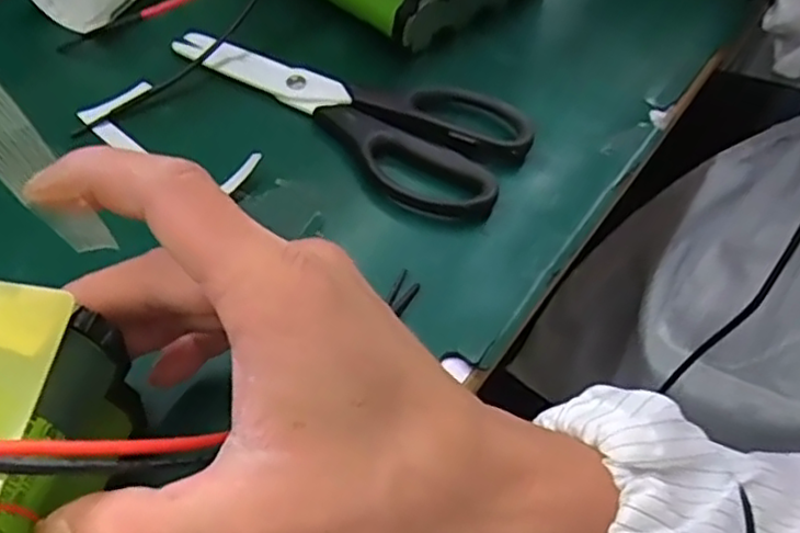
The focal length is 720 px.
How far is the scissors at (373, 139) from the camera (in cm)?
36.4
